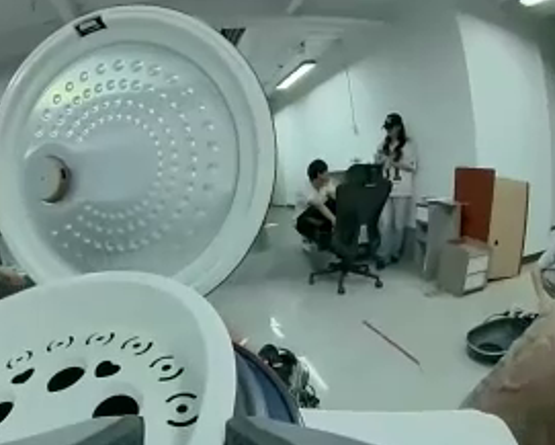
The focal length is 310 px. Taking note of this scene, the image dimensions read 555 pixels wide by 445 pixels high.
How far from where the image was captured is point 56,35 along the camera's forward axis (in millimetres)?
209

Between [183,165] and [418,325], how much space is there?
226.0cm

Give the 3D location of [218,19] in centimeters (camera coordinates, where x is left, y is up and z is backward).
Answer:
(46.5, 196.6, -273.9)

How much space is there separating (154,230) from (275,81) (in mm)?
5195

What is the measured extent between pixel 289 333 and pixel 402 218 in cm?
199.0

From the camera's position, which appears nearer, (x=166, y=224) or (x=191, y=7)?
(x=166, y=224)

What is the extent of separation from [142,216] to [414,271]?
10.513ft

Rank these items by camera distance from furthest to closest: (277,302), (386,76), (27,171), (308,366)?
(386,76) > (277,302) > (308,366) > (27,171)

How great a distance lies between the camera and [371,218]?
9.827 feet

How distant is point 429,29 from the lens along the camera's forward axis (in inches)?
112.30

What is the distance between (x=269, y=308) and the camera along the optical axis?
8.098 feet

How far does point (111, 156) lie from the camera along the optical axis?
23.5 centimetres

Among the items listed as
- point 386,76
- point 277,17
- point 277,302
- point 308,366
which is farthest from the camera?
point 386,76

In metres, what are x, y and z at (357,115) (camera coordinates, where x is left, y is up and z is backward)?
(-1.072, 1.387, -4.147)

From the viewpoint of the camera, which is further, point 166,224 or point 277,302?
point 277,302

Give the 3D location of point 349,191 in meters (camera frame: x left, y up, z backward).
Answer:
(-0.650, 0.279, -2.902)

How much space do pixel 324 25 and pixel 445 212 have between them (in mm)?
2325

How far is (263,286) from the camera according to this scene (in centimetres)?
291.8

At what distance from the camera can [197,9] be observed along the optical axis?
2664 mm

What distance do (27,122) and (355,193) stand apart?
9.340 ft

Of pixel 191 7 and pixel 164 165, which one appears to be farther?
pixel 191 7

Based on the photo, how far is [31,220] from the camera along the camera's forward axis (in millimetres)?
231

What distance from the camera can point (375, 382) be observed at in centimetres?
153.1
